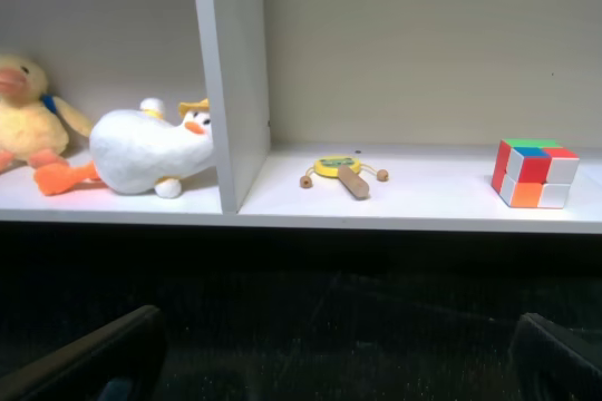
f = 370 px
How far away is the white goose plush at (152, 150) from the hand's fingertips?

~283 mm.

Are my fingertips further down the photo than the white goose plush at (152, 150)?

Yes.

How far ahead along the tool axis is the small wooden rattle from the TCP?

~273 mm.

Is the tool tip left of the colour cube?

Yes.

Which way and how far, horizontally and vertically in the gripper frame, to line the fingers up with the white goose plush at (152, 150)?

Left 168 mm, down 36 mm.

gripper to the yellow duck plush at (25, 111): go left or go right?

Left.

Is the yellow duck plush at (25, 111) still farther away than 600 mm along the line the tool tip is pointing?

No.

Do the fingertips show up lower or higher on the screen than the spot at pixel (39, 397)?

Higher.

